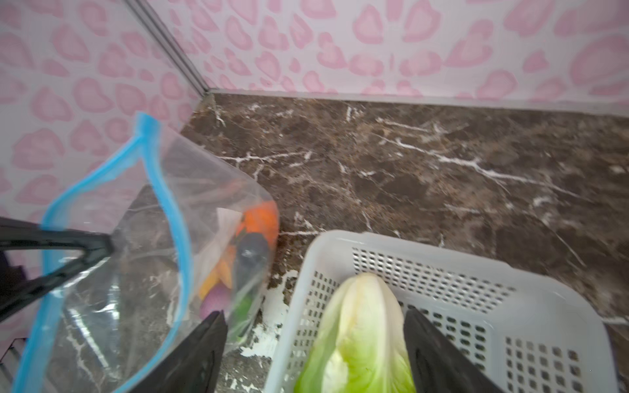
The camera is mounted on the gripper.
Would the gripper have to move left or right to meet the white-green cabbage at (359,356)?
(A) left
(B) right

(B)

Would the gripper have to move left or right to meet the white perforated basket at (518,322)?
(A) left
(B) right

(B)

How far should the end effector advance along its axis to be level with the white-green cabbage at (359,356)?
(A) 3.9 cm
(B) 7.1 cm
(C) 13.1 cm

(B)

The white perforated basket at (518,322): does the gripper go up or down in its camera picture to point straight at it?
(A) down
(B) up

(A)

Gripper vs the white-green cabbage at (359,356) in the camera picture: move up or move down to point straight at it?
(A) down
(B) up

(A)

